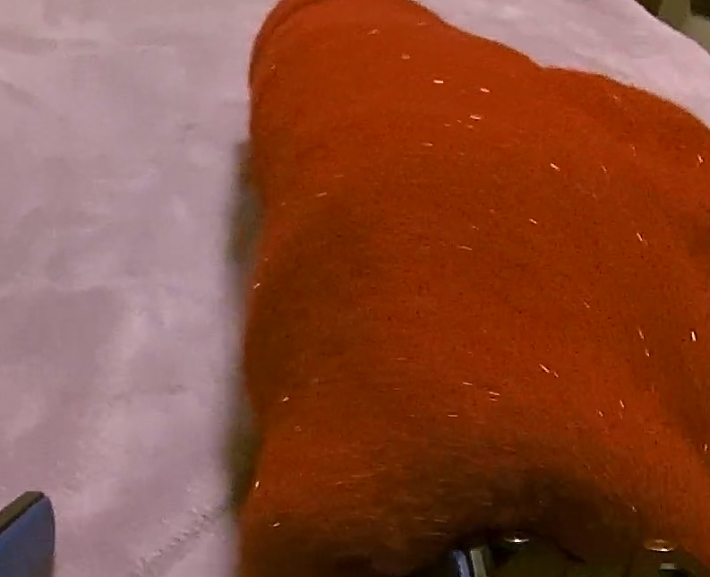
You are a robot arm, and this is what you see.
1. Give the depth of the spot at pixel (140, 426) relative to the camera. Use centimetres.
Maybe 20.2 centimetres.
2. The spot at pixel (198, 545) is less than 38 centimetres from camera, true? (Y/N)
Y.
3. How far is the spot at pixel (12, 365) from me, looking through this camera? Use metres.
Around 0.208 metres.
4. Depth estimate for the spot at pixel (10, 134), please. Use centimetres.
That's 32.9 centimetres.
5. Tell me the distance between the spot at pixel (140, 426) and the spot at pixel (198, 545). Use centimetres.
4.7 centimetres or so.
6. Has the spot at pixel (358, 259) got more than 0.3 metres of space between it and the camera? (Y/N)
N.
